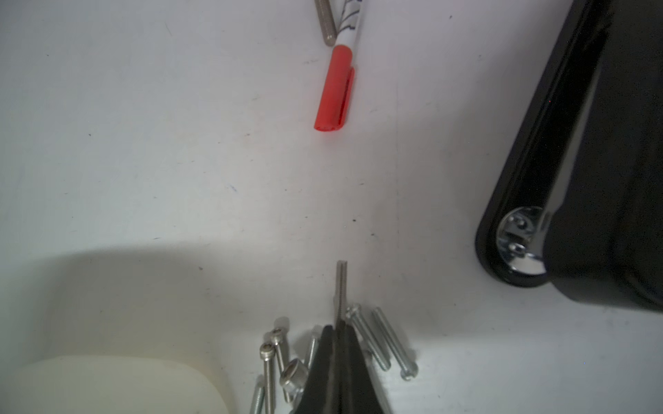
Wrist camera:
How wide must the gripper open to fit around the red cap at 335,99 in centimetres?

roughly 1.4 cm

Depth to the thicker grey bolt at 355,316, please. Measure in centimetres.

roughly 12.0 cm

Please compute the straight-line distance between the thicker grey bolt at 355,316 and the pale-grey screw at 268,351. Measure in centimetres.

roughly 5.0 cm

